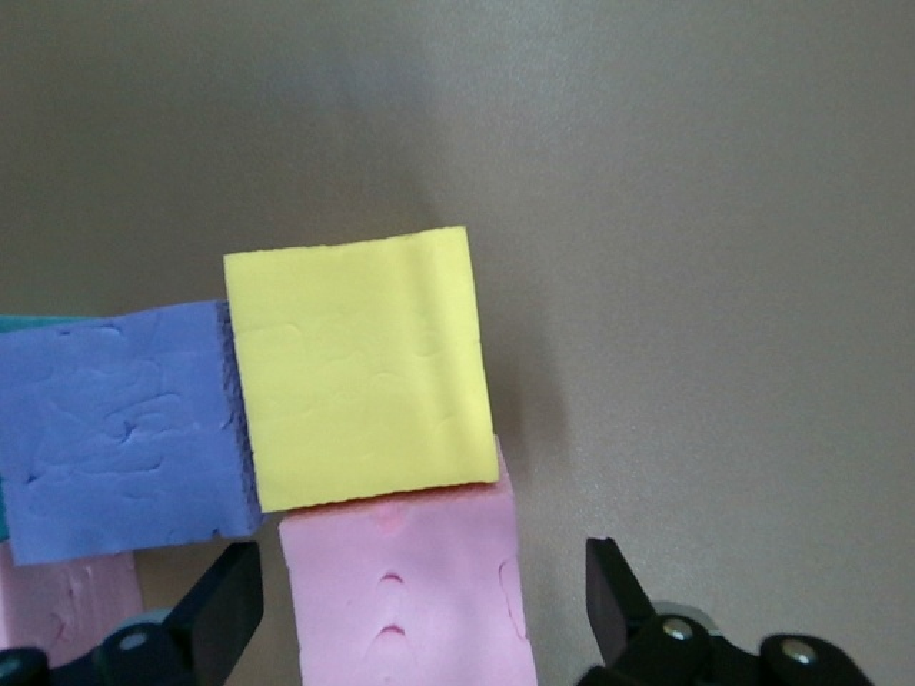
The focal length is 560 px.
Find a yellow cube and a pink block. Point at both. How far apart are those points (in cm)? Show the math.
Yellow cube: at (360, 360), depth ≈ 13.3 cm
Pink block: at (408, 582), depth ≈ 13.8 cm
Gap in the image plane ≈ 5.7 cm
Depth gap = 13.8 − 13.3 = 0.5 cm
Straight-line distance = √(gap in the image plane² + depth gap²) = √(5.7² + 0.5²) = 5.7 cm
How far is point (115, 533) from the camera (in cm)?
13.8
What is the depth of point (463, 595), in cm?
13.8
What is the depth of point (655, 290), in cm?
19.3
